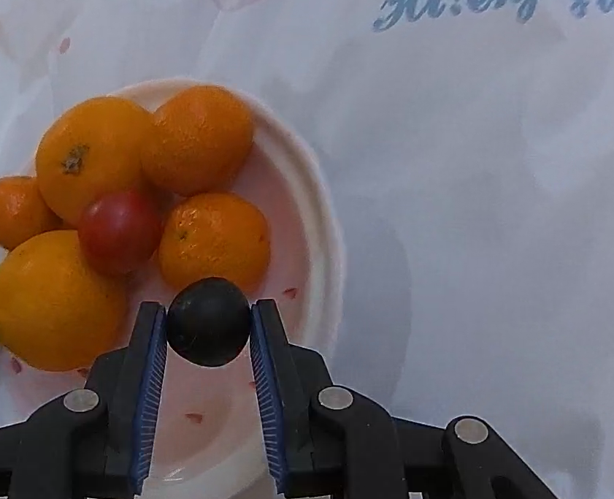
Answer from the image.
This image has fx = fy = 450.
The additional distance from the camera to point (x=11, y=312), beyond point (x=215, y=288), is 3.5 cm.
Point (x=405, y=73) has a depth from the camera of 15.8 cm.
The distance from the camera to point (x=476, y=381) is 13.2 cm.
Taking depth into account, point (x=405, y=73) and point (x=11, y=312) are 18.1 cm apart.
